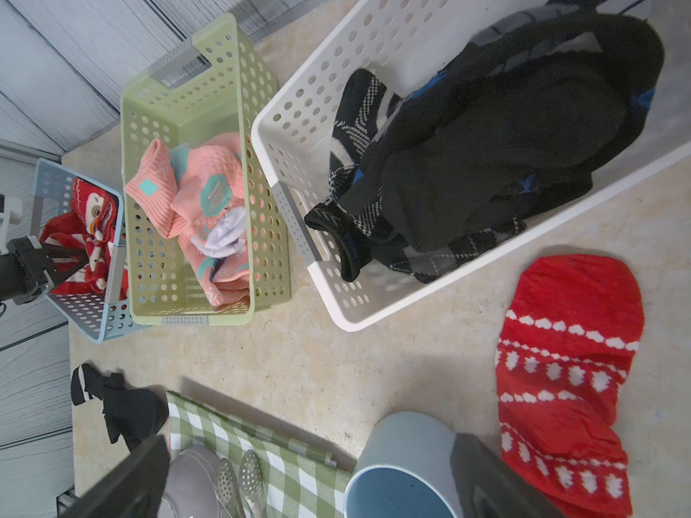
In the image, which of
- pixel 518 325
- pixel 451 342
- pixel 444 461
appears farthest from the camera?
pixel 451 342

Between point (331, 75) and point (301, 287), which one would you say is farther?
point (301, 287)

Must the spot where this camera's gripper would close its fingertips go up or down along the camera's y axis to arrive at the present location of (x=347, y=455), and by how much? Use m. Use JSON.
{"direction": "down", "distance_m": 0.148}

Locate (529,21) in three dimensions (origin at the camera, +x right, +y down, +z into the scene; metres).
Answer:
(0.113, -0.138, 0.205)

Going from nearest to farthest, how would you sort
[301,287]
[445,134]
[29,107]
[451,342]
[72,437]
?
[445,134] < [451,342] < [301,287] < [29,107] < [72,437]

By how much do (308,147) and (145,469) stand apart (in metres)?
0.311

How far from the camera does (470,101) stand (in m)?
0.215

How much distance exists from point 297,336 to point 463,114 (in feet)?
0.860

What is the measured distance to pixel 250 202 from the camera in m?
0.280

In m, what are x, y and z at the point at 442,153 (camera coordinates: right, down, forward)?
(0.061, -0.063, 0.203)

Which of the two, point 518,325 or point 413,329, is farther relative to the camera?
point 413,329

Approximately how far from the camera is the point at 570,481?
0.229m

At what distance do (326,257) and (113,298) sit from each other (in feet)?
1.012

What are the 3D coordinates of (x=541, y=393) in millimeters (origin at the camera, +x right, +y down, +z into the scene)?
(149, 97, 238)

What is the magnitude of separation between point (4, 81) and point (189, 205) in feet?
1.411

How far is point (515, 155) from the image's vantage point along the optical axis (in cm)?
20.6

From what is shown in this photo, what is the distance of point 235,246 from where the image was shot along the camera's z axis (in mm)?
327

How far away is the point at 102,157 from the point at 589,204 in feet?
2.288

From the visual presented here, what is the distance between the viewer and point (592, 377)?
23.2 cm

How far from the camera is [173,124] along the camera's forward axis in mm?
413

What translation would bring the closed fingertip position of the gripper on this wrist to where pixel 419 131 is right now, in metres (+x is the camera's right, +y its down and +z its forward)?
(0.061, -0.140, 0.128)

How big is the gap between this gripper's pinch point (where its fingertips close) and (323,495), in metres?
0.289

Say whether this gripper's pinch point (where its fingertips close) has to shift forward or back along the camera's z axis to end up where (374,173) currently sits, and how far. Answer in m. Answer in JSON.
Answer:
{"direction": "forward", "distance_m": 0.120}

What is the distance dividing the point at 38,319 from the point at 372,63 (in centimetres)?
79.1

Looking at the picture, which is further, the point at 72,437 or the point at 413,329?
the point at 72,437

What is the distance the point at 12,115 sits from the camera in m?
0.466

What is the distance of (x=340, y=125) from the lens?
280 mm
